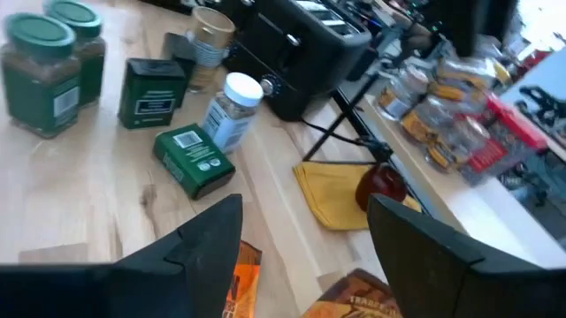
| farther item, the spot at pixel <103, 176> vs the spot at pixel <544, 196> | The spot at pixel <544, 196>. |
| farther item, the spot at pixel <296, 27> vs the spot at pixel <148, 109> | The spot at pixel <296, 27>. |
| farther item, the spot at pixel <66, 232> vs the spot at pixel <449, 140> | The spot at pixel <449, 140>. |
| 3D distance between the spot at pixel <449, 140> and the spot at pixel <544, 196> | 3.289 meters. |
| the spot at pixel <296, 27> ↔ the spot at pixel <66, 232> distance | 0.386 meters. |
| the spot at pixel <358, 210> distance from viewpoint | 0.439 meters. |
